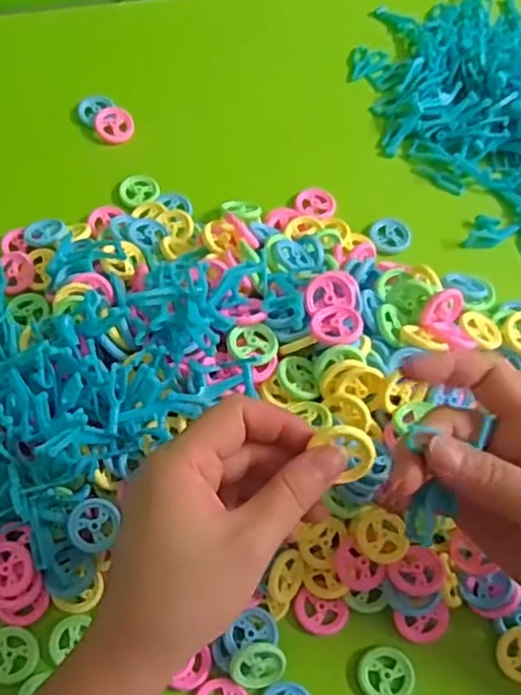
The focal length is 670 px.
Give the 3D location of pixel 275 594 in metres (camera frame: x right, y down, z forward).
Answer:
(0.007, 0.136, 0.347)

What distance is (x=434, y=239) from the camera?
0.505m

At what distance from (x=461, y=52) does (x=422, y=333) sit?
0.274 metres

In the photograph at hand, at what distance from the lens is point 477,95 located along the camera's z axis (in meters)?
0.545

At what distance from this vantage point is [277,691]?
33.9 centimetres

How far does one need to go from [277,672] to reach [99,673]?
0.393 ft

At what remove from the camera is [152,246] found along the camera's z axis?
1.504 ft

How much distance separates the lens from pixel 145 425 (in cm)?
37.4

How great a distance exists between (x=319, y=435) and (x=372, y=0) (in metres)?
0.459

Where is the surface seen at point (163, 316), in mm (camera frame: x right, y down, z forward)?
(-58, -14, 390)

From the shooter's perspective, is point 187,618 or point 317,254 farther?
point 317,254

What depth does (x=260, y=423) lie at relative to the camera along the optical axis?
0.294 metres

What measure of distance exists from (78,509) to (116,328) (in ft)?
0.354

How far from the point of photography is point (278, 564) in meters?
0.352

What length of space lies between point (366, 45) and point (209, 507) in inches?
17.62

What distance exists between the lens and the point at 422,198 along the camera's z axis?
1.725 feet

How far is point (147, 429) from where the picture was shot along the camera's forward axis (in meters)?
0.372

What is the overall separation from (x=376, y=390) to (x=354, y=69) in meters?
0.314

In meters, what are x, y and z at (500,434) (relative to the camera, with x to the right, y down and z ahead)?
(0.108, 0.043, 0.312)
